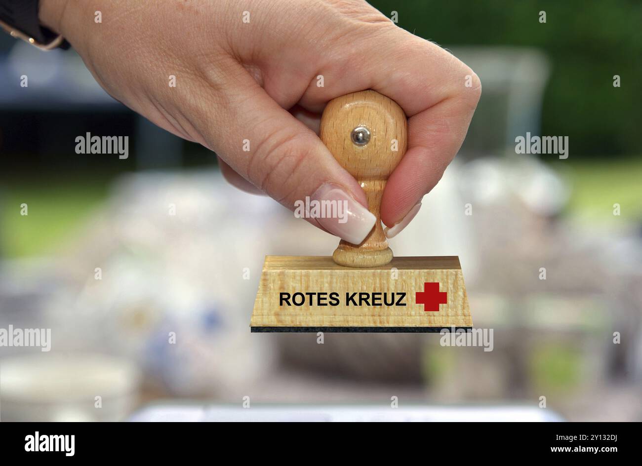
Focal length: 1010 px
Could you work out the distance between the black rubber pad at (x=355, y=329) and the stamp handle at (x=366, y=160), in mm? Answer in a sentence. The segment joining the black rubber pad at (x=355, y=329) and the stamp handle at (x=366, y=160) has a length of 54 mm.
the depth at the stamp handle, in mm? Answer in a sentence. In this image, the depth of the stamp handle is roughly 323 mm.
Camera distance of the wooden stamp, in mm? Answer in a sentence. In camera coordinates, the wooden stamp has a depth of 334 mm.
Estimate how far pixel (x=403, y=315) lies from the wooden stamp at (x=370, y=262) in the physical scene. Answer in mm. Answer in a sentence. The distance from the wooden stamp at (x=370, y=262) to pixel (x=403, y=315) is 23 mm.
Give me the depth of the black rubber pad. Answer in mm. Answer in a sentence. The black rubber pad appears at a camera distance of 324 mm.
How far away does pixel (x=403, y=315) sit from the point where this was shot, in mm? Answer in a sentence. The estimated depth of pixel (x=403, y=315) from the camera is 322 mm.
